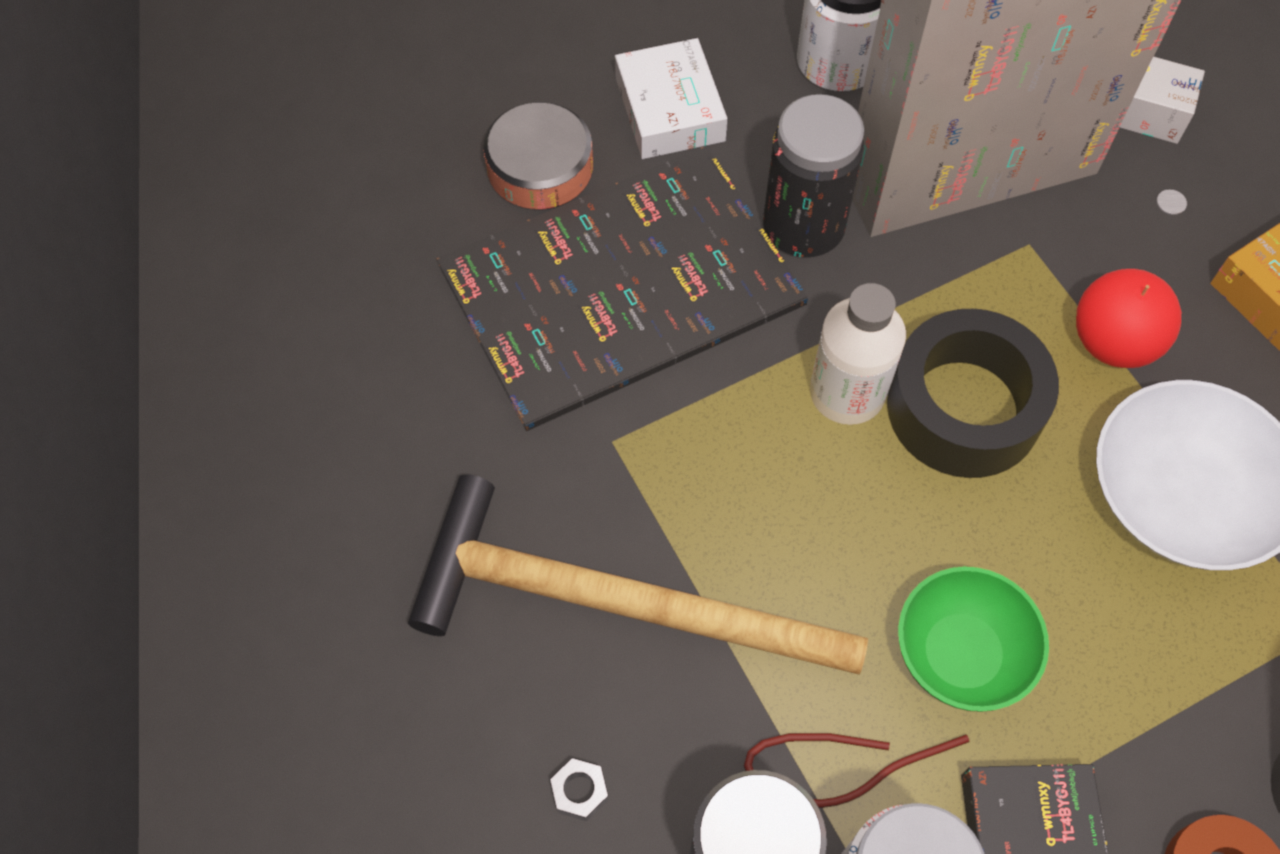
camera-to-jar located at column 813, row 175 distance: 96.3 cm.
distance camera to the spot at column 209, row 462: 98.2 cm.
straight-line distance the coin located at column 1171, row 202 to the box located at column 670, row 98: 40.5 cm.
